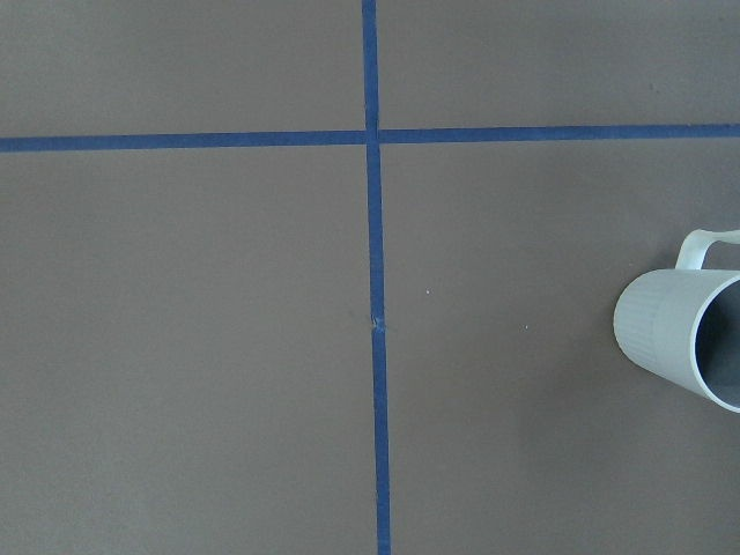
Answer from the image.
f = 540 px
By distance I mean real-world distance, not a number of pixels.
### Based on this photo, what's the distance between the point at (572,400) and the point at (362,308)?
17.3 centimetres.

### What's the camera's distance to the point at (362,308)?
39.2 centimetres.

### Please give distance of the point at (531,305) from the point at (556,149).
11.6 centimetres.

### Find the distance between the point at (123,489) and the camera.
39.1 centimetres.

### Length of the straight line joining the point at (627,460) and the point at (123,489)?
37.6 centimetres.

